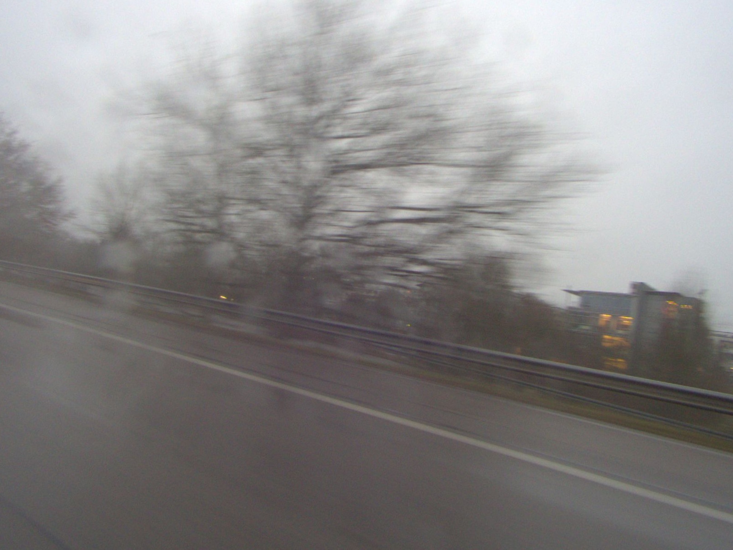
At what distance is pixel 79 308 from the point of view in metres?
12.2

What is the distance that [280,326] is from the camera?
44.4 feet

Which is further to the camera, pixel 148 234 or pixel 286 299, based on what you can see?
pixel 148 234

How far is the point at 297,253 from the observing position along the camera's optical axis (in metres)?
15.6

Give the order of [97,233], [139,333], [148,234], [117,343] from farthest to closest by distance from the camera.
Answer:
1. [97,233]
2. [148,234]
3. [139,333]
4. [117,343]

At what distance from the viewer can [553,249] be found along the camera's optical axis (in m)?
15.3

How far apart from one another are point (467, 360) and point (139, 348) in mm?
6312

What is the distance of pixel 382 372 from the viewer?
9.17 meters

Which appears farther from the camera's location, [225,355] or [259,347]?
[259,347]

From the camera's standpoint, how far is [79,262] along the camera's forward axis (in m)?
24.9

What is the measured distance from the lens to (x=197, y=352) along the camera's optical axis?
8327mm

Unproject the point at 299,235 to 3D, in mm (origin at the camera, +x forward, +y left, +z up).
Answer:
(15550, 2328, 1306)

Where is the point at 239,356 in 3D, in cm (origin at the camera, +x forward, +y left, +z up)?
(849, 243, -151)

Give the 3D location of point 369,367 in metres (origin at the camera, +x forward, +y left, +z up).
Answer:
(9.37, -0.03, -1.86)

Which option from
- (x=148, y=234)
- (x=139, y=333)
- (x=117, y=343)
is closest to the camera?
(x=117, y=343)

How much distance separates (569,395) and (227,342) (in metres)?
23.5

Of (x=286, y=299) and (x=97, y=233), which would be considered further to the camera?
(x=97, y=233)

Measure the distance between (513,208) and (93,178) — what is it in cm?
2258

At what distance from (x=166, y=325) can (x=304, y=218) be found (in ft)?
19.8

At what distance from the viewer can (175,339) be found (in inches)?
369

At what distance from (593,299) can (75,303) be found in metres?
83.6

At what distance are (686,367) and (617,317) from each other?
5461 cm

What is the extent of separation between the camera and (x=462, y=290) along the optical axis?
1288cm
